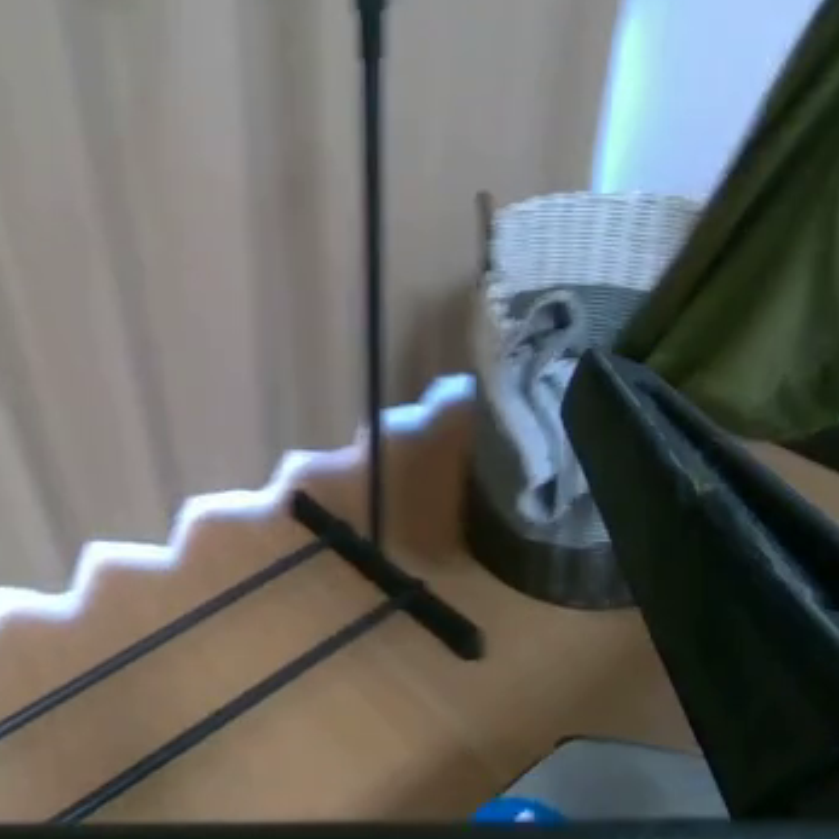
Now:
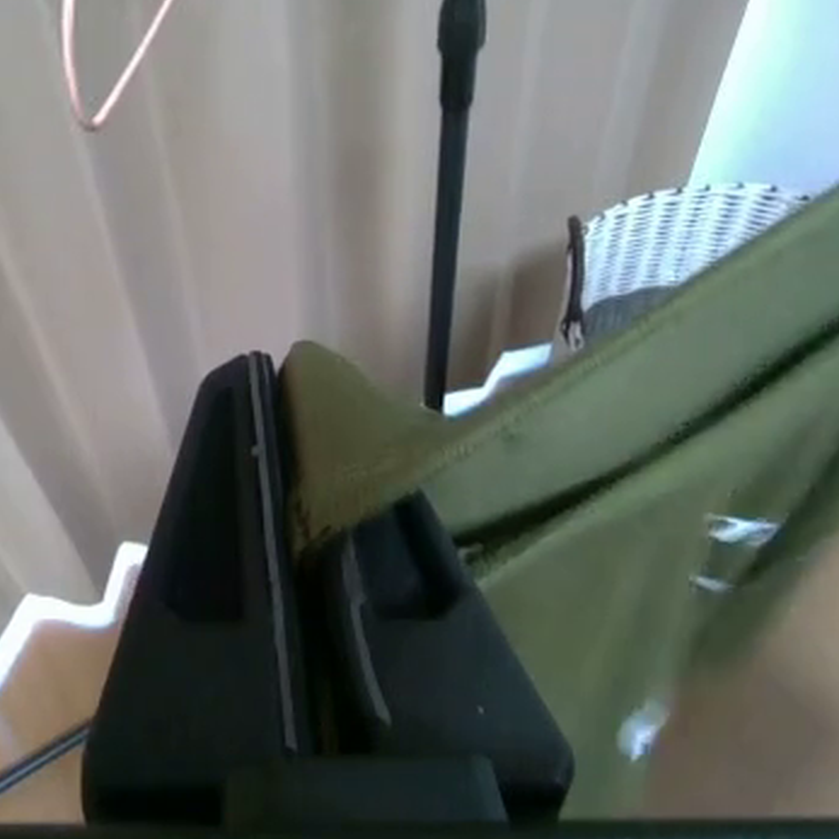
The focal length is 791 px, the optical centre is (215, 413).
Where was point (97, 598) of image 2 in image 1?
[67, 588]
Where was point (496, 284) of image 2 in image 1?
[429, 306]
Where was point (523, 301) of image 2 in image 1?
[455, 326]
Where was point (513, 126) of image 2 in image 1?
[429, 155]
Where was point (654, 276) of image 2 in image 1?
[561, 274]
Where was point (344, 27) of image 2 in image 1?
[283, 49]
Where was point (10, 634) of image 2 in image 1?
out of view
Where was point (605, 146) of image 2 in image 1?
[510, 184]
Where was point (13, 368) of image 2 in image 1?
out of view
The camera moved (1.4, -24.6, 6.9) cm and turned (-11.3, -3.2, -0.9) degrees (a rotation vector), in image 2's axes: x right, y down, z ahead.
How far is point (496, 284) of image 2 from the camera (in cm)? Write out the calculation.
Match in image 1: (429, 306)
Lens distortion: small
Without the rotation = (429, 306) rotated by (11.3, 3.2, 0.9) degrees = (492, 141)
Parallax in y = 141 − 284 = -143 px
Pixels from centre = 141 − 413 = -272 px
Depth = (focal length × move down − pixels from centre × move ahead) / parallax = (791 × (-24.6) − (-272) × 6.9) / (-143) = (-19458.6 − (-1876.8)) / (-143) = -17581.8 / (-143) = 122.9 cm
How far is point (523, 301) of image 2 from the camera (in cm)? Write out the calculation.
Match in image 1: (455, 326)
Lens distortion: small
Without the rotation = (455, 326) rotated by (11.3, 3.2, 0.9) degrees = (518, 164)
Parallax in y = 164 − 301 = -137 px
Pixels from centre = 164 − 413 = -249 px
Depth = (focal length × move down − pixels from centre × move ahead) / parallax = (791 × (-24.6) − (-249) × 6.9) / (-137) = (-19458.6 − (-1718.1)) / (-137) = -17740.5 / (-137) = 129.5 cm
